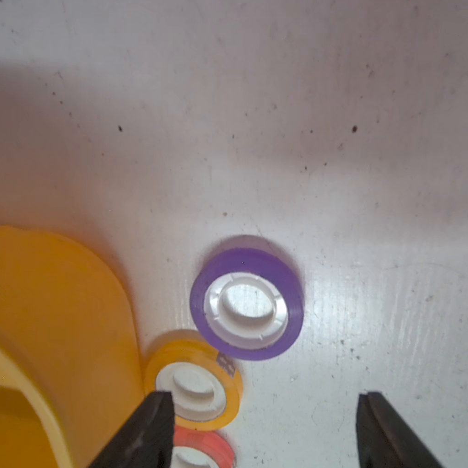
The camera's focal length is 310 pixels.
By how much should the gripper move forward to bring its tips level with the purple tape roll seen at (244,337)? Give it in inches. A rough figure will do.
2
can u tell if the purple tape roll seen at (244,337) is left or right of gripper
left
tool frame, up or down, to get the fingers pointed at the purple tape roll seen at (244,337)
down
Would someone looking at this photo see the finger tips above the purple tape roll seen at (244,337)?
no
